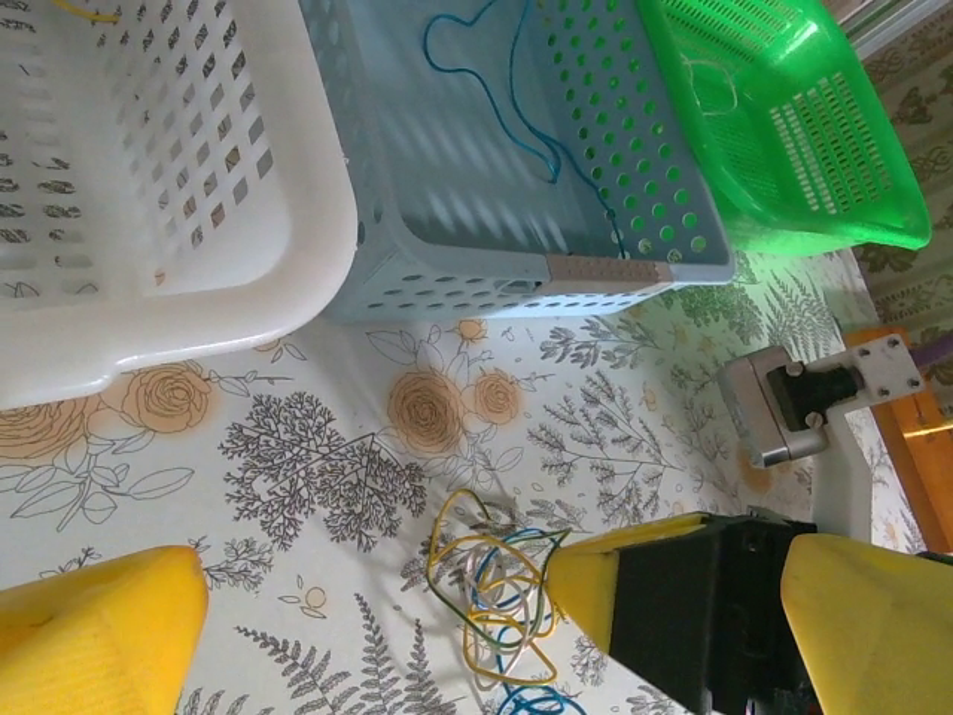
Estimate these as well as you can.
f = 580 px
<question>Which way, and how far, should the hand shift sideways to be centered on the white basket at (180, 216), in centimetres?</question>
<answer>9.9 centimetres to the left</answer>
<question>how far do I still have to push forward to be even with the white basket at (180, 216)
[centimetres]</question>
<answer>11.7 centimetres</answer>
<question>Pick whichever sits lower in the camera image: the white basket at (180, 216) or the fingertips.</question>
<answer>The fingertips</answer>
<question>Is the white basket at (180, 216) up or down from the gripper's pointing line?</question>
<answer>Up</answer>
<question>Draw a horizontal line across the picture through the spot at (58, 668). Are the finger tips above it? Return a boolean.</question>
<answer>True</answer>
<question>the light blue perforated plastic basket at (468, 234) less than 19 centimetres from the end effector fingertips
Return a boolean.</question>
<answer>False</answer>
